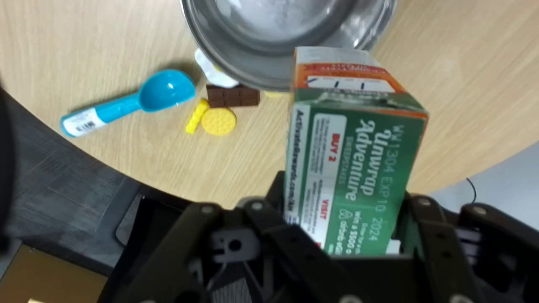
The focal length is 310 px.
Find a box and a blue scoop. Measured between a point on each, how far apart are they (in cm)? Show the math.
Box: at (358, 119), depth: about 10.9 cm
Blue scoop: at (167, 89), depth: about 37.6 cm
Gap in the image plane: about 17.0 cm
Depth gap = 37.6 - 10.9 = 26.7 cm
Distance = sqrt(gap in the image plane^2 + depth gap^2) = sqrt(17.0^2 + 26.7^2) = 31.7 cm
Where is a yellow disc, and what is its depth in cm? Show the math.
Location: (217, 121)
Edge pixels: (201, 121), (236, 121)
Span in pixels = 236 - 201 = 35 px
Physical span: about 4.7 cm
Depth = focal length * physical span / span in pixels = 310 * 4.7 / 35 = 41.6 cm
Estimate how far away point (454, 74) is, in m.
0.418
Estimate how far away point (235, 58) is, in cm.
30.5
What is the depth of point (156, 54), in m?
0.364
